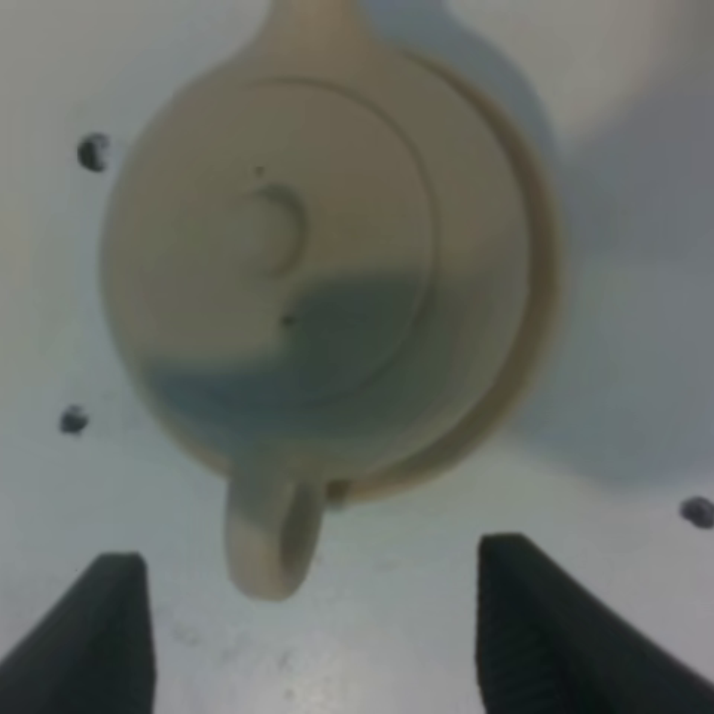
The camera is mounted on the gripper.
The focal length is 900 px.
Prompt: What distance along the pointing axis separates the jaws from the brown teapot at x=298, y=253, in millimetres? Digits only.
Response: 53

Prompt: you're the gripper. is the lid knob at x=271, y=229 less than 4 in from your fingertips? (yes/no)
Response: yes

